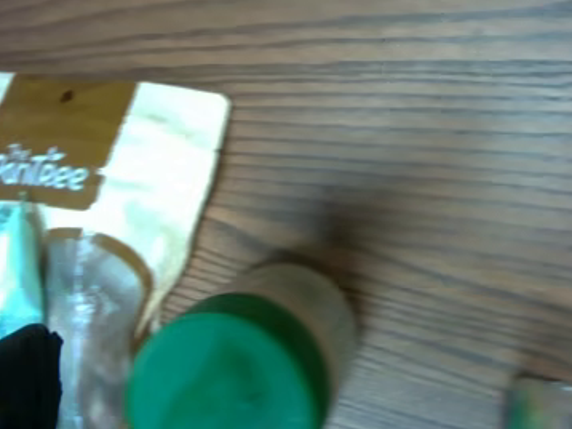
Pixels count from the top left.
Question: Would you agree or disagree that, from the camera's view, the snack pouch at (99, 148) is not on the gripper's right? Answer in JSON.
Answer: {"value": "agree"}

Question: If the frame were rotated by one half-turn, where would the snack pouch at (99, 148) sit relative to the green-lidded jar at (240, 367), right or left? Answer in JSON.
Answer: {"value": "right"}

Question: If you rotated this photo by 180 degrees, would the green-lidded jar at (240, 367) be the lower of the two, compared with the snack pouch at (99, 148)? Answer in JSON.
Answer: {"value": "no"}

